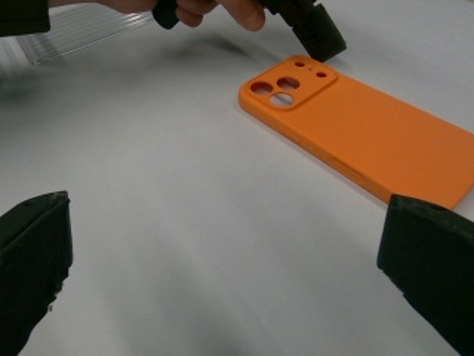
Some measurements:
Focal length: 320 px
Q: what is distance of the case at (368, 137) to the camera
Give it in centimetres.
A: 20.4
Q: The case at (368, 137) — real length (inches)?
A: 6.1
